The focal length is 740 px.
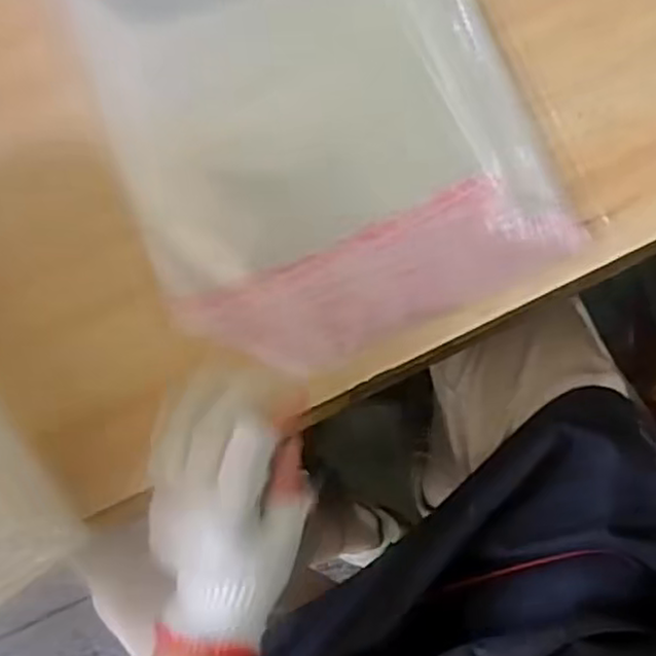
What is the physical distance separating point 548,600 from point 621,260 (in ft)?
0.781

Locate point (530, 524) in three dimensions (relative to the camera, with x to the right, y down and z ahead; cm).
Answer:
(14.5, 14.1, 50.3)

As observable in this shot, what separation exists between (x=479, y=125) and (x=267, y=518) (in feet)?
0.950

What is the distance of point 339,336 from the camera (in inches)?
19.29

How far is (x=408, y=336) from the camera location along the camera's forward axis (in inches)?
19.49

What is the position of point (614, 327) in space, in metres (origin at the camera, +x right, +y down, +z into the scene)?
(0.453, 0.005, 1.160)

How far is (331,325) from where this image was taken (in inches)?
19.35

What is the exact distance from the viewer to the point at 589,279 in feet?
1.652

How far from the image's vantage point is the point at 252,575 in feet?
1.294

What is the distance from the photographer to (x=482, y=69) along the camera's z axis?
52.5 cm

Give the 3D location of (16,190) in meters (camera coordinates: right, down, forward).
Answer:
(-0.216, -0.087, 0.596)

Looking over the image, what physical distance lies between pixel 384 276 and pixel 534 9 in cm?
19.9

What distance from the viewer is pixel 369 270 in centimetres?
50.3

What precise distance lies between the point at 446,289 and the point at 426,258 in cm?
2.4

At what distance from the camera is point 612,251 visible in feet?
1.621

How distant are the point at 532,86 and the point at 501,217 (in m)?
0.089

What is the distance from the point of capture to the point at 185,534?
0.404 meters
